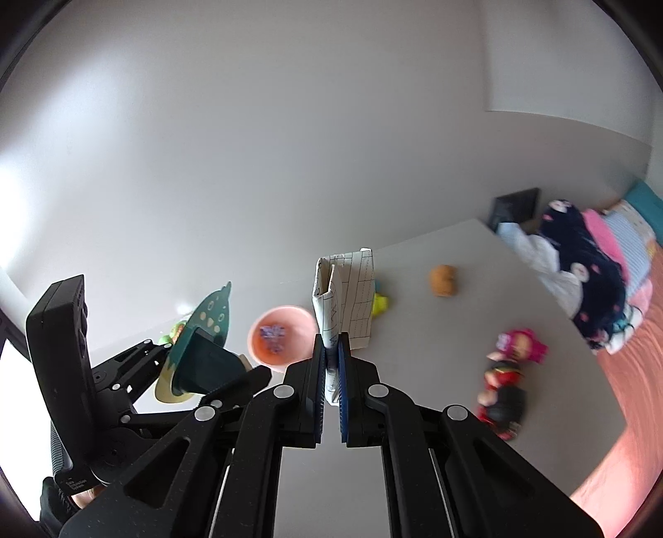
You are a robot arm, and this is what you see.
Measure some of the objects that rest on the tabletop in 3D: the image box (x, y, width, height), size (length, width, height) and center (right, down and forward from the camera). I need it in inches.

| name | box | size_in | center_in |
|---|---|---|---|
| brown toy | [429, 265, 28, 32] | [1.4, 1.4, 1.2] | [6.3, 0.8, 13.3] |

